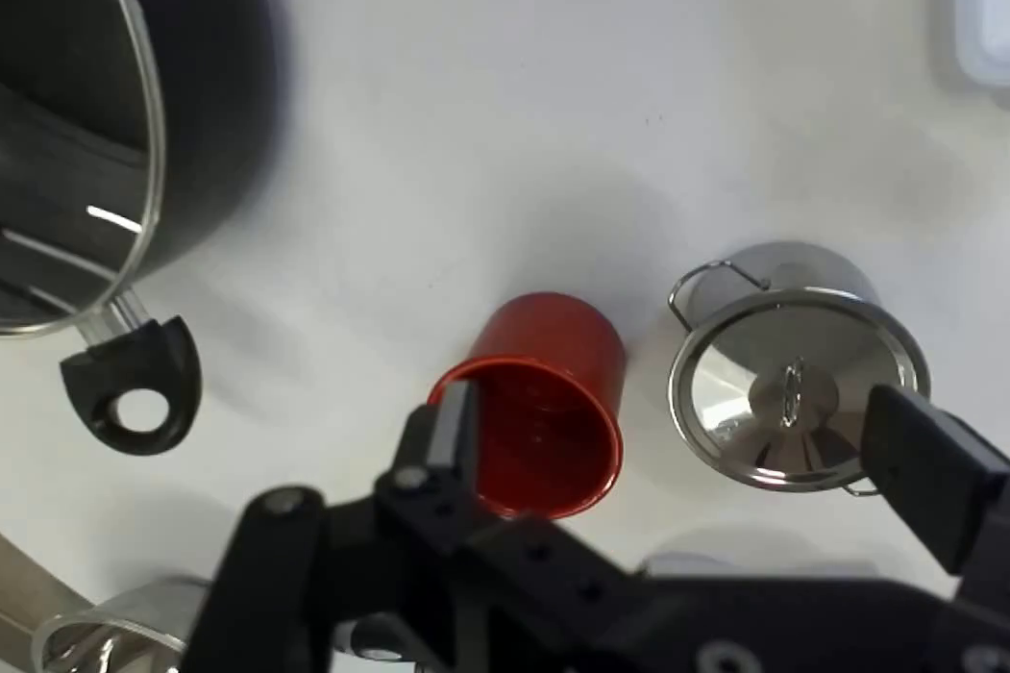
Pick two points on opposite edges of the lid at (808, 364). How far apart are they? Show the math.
Real size ≈ 9.5 cm
Endpoints: (723, 473), (859, 299)
Size in pixels = √((859 − 723)² + (473 − 299)²) = 221 px
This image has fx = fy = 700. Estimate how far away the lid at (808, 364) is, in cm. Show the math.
Depth = focal length × real size ÷ size in pixels = 700 × 9.5 ÷ 221 = 30.1 cm
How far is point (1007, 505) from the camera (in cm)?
11.1
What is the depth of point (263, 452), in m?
0.482
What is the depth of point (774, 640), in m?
0.085
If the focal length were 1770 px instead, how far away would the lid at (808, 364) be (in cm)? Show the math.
Depth = focal length × real size ÷ size in pixels = 1770 × 9.5 ÷ 221 = 76.1 cm
